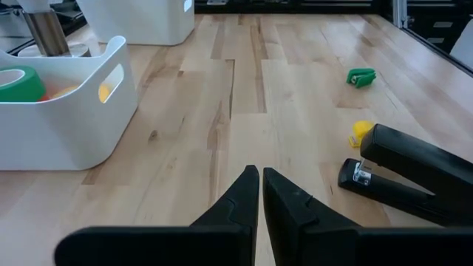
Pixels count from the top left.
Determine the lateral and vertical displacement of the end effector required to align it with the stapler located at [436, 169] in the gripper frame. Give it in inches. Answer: 5.2 inches right / 1.0 inches down
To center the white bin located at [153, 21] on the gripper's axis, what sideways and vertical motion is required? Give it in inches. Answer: 6.5 inches left / 4.0 inches up
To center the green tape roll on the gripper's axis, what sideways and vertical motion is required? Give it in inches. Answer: 9.4 inches left / 0.7 inches up
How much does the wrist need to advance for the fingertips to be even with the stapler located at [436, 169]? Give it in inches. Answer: 2.1 inches
